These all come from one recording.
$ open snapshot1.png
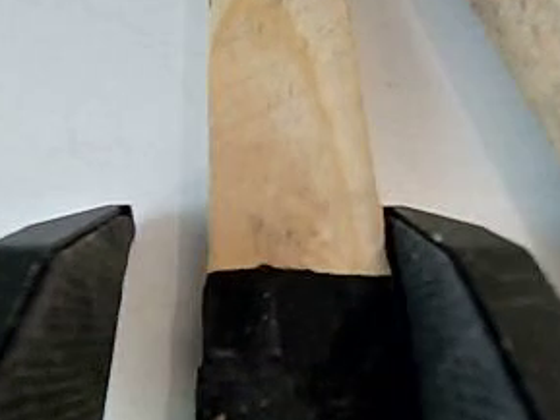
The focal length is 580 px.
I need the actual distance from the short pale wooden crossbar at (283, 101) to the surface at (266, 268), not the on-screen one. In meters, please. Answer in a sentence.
distance from the short pale wooden crossbar at (283, 101) to the surface at (266, 268) is roughly 0.031 meters
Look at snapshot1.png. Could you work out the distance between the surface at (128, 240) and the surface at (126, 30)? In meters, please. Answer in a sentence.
The vector from the surface at (128, 240) to the surface at (126, 30) has a length of 0.058 meters.
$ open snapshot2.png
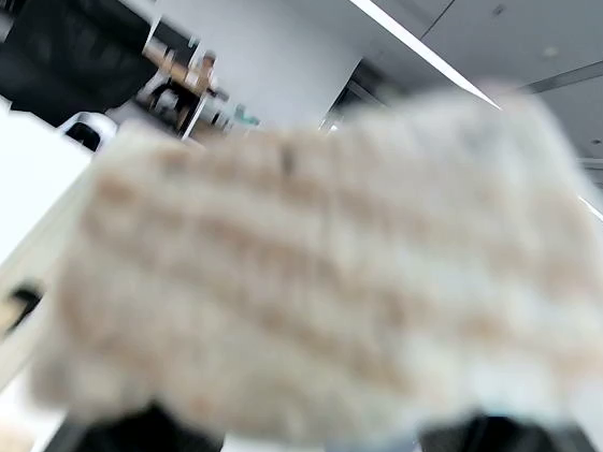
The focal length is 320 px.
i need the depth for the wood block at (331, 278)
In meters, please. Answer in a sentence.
Measured from the camera, the wood block at (331, 278) is 0.051 meters away.
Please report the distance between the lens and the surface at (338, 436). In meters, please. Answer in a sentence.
Along the camera's viewing axis, the surface at (338, 436) is 0.046 meters out.
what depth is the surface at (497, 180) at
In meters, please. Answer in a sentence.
The surface at (497, 180) appears at a camera distance of 0.055 meters.
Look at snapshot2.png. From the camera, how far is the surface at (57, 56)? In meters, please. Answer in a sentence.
From where the picture was taken, the surface at (57, 56) is about 1.289 meters away.
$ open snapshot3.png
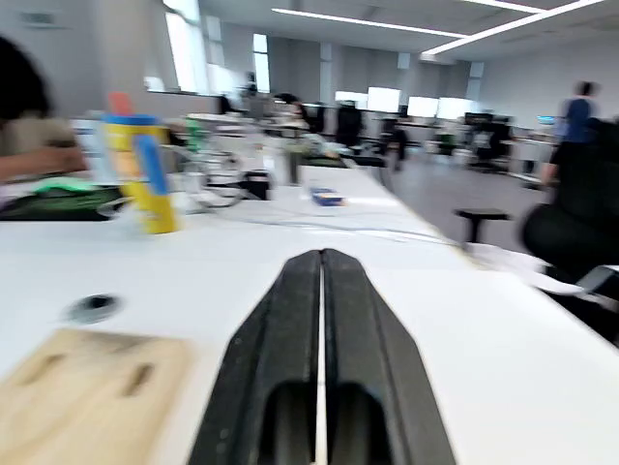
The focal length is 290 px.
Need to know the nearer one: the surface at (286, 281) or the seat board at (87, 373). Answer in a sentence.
Of the surface at (286, 281) and the seat board at (87, 373), the one in front from the camera's view is the surface at (286, 281).
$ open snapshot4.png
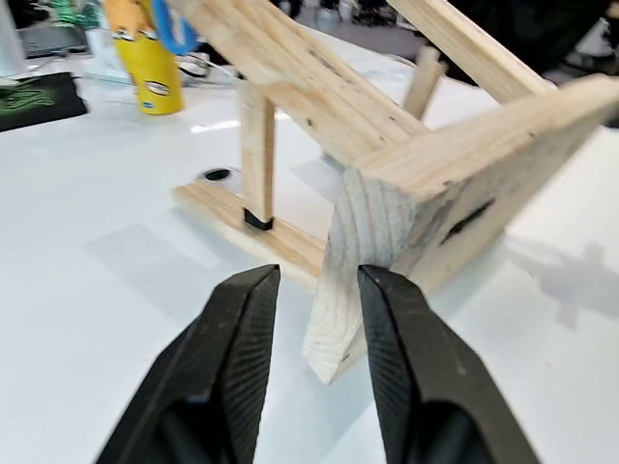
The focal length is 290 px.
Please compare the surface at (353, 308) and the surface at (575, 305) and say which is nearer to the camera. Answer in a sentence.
Of the surface at (353, 308) and the surface at (575, 305), the one in front from the camera's view is the surface at (353, 308).
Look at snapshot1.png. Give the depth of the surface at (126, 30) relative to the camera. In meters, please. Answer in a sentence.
In camera coordinates, the surface at (126, 30) has a depth of 0.128 meters.
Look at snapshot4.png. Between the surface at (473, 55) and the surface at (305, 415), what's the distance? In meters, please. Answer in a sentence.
The direct distance between the surface at (473, 55) and the surface at (305, 415) works out to 0.291 meters.
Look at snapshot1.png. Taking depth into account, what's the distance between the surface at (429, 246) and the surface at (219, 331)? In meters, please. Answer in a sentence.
A string stretched from the surface at (429, 246) to the surface at (219, 331) would measure 0.031 meters.
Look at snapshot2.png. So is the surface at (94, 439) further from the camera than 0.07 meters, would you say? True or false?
false
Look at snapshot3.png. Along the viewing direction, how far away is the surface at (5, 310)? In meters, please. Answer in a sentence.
The scene depth at the surface at (5, 310) is 0.345 meters.
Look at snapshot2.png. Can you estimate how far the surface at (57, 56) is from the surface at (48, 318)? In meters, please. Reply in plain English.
Straight-line distance, the surface at (48, 318) to the surface at (57, 56): 1.640 meters.
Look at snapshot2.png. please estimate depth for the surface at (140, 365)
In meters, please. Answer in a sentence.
The surface at (140, 365) lies at roughly 0.051 meters from the camera.
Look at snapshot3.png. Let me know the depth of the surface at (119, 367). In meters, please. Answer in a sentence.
Looking through the camera, the surface at (119, 367) is about 0.255 meters away.
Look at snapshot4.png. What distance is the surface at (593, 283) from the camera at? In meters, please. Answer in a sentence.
The distance between the lens and the surface at (593, 283) is 0.262 meters.
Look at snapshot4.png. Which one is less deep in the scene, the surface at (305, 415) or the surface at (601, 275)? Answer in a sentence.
Weighing the surface at (305, 415) against the surface at (601, 275) for camera distance, the nearer is the surface at (305, 415).
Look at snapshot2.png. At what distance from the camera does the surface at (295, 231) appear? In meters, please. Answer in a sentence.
The distance between the lens and the surface at (295, 231) is 0.053 meters.
